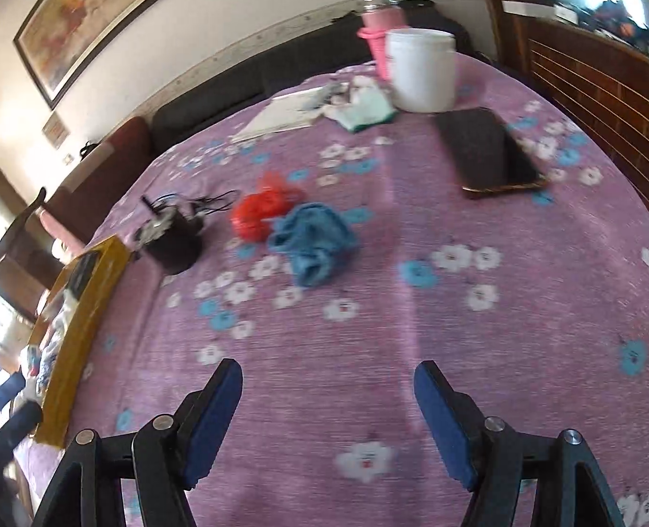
The estimated depth of the spot at [470, 167] from the camera is 224 mm.
The actual distance between the spot at [498, 179] and the spot at [307, 140] is close to 261 mm.
In the depth comparison of the spot at [307, 140] and the spot at [157, 133], the closer one is the spot at [307, 140].
